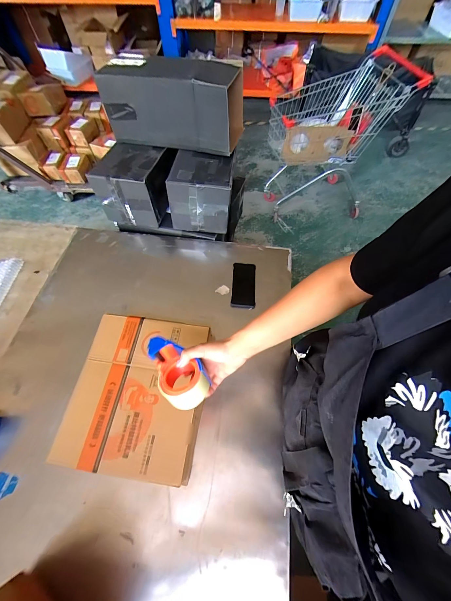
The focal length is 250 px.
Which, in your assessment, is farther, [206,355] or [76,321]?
[76,321]

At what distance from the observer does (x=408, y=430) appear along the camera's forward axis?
20.2 cm

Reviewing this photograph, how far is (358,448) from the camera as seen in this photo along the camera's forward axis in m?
0.236

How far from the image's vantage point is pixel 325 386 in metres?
0.282

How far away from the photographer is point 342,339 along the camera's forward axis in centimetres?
26.3

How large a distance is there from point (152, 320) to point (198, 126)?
65.5 centimetres

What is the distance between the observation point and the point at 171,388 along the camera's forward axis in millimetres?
436

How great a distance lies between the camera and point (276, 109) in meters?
1.939

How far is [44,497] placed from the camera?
558 millimetres

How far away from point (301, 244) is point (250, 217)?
53.5 centimetres

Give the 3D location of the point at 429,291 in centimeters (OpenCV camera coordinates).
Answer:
(15.0, -0.6, 18.6)

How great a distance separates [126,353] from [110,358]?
4.3 centimetres

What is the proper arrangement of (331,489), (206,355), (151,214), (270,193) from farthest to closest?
1. (270,193)
2. (151,214)
3. (206,355)
4. (331,489)

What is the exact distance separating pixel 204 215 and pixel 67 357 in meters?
0.631

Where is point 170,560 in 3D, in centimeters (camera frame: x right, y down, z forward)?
(-11.0, 51.5, 50.2)

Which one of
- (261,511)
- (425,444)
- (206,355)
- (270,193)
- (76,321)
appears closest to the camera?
(425,444)

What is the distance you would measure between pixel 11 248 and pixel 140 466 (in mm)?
1011

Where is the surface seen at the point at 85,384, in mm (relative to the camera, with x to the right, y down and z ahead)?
(-349, 208, 632)

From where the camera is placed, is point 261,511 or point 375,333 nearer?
point 375,333

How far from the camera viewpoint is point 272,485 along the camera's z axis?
1.887 feet

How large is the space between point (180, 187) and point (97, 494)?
0.838 meters

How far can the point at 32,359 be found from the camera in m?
0.744

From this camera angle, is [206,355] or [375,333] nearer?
[375,333]
